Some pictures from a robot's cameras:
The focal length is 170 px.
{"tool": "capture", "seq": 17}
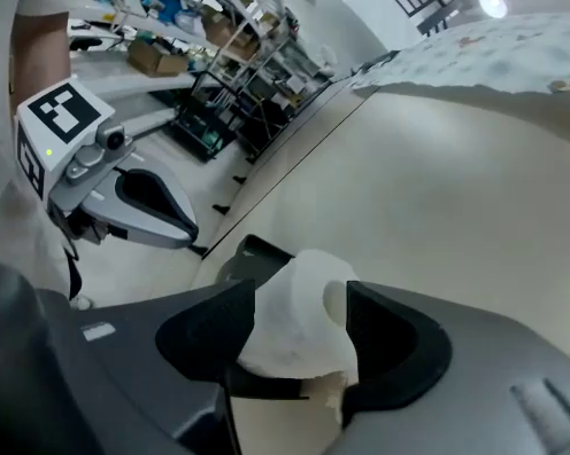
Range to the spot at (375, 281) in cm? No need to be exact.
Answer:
Its depth is about 16 centimetres.
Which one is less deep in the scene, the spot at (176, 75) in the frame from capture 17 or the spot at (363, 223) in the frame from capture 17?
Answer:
The spot at (363, 223) in the frame from capture 17, I think.
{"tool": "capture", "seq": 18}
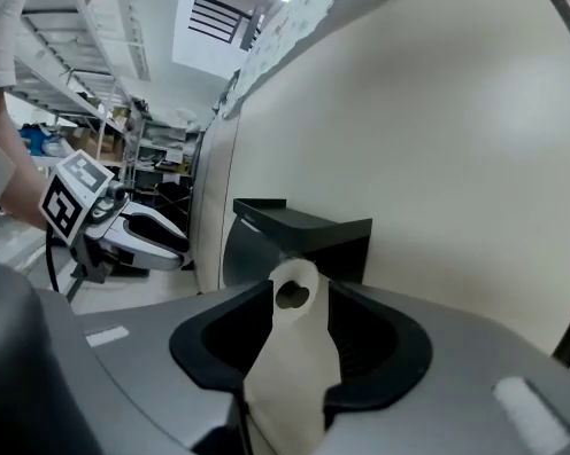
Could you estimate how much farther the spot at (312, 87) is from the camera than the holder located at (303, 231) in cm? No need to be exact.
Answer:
It's 12 centimetres farther away.
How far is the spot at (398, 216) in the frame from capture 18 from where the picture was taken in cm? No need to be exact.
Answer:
Around 16 centimetres.
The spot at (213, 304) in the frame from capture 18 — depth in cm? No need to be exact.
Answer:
Estimated at 8 centimetres.
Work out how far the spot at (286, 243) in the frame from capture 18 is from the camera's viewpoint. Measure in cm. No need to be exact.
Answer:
Depth: 14 centimetres.
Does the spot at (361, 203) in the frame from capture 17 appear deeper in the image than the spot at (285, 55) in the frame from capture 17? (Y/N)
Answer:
N
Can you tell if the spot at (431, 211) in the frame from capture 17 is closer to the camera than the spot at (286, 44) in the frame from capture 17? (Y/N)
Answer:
Y
